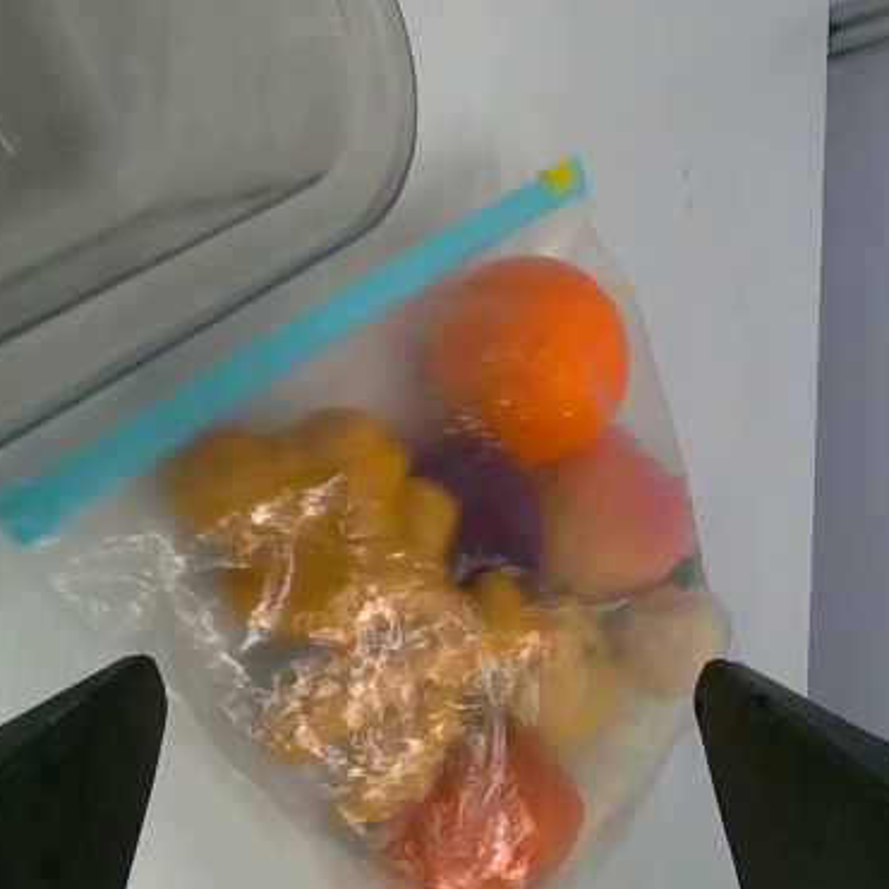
(1) From this photo, how wide is the food at 525,343? (in cm) Roughly is fine. Say it as you would aloud.
Solution: seven centimetres
(2) What is the Euclidean distance between the bag at 398,547 and the food at 525,343? (in cm) Roughly is fine. Say it as you would aloud.
Solution: nine centimetres
(3) Which is nearest the camera out of the light-blue zip strip at 41,504 and the food at 525,343?
Solution: the light-blue zip strip
